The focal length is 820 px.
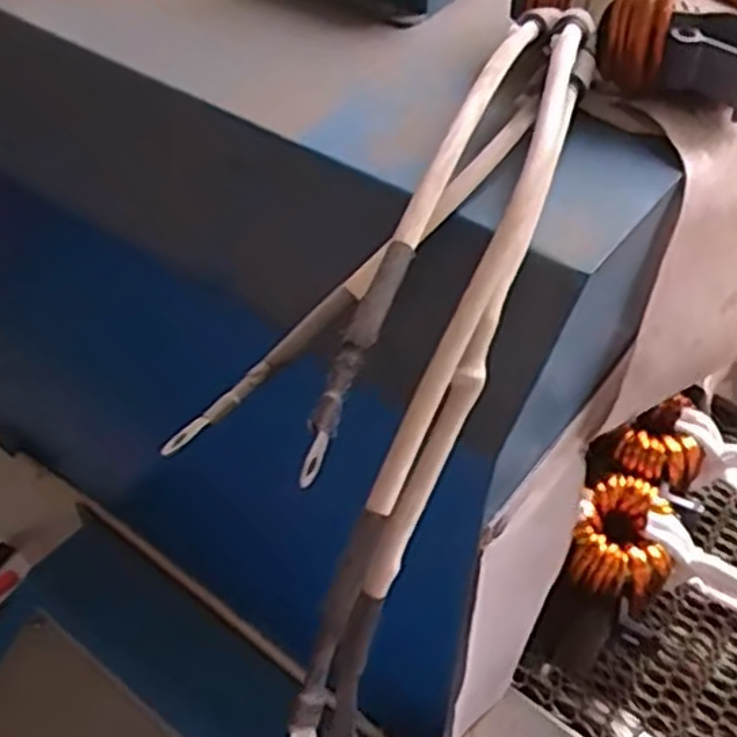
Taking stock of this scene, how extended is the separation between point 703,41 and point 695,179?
0.191 feet

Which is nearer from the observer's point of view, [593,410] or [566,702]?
[593,410]

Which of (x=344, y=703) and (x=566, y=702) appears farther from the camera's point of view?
(x=566, y=702)

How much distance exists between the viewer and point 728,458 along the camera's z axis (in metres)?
0.57

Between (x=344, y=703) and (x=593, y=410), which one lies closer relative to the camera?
(x=344, y=703)

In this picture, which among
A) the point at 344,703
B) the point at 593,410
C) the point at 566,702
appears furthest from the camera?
the point at 566,702

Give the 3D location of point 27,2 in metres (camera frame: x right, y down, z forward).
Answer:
(-0.173, -0.190, 0.430)

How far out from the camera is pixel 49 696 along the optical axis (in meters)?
0.53

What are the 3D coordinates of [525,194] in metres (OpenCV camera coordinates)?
(0.050, -0.055, 0.252)

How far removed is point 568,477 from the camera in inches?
14.00

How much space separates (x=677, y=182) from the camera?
0.31 m

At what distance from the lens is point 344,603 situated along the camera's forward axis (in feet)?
0.78

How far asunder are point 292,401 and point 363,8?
0.832 feet

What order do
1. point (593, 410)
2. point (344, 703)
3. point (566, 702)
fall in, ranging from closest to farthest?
1. point (344, 703)
2. point (593, 410)
3. point (566, 702)

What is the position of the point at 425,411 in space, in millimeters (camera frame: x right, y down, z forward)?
(18, 12, 243)

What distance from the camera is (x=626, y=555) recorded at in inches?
20.10

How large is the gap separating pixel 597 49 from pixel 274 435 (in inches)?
12.79

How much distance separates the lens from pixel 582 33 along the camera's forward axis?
0.993 ft

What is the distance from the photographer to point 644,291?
12.66 inches

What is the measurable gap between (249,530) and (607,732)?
0.832 feet

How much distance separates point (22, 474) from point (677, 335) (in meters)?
0.70

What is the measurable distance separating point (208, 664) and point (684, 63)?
1.473ft

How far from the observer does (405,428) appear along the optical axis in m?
0.24
